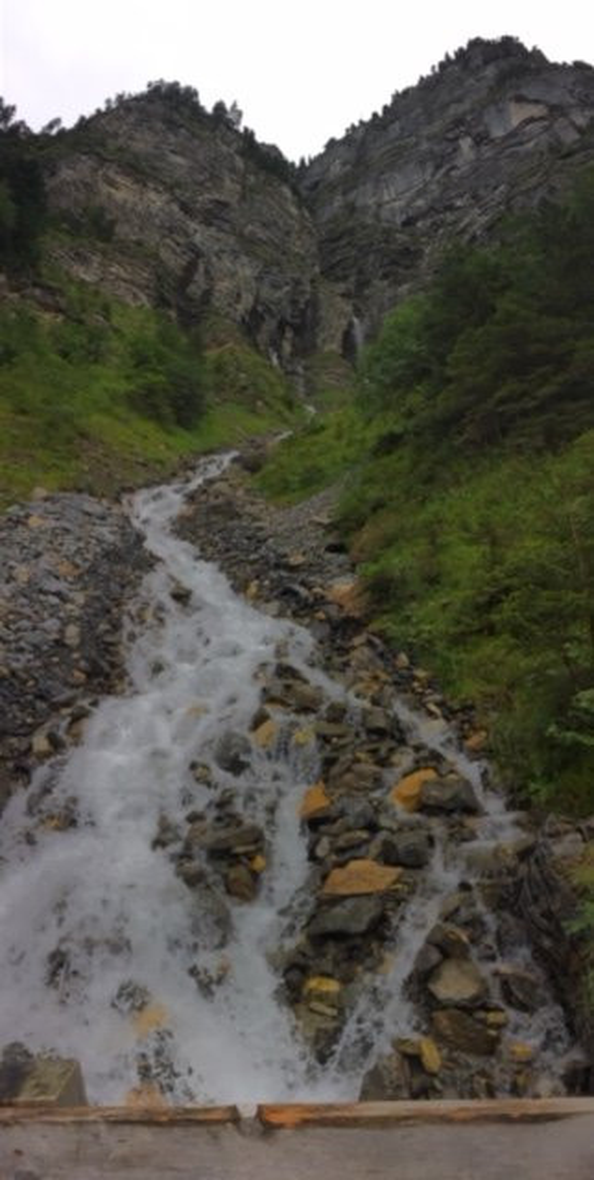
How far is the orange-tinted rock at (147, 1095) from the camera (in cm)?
603.1
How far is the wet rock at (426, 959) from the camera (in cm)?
625.0
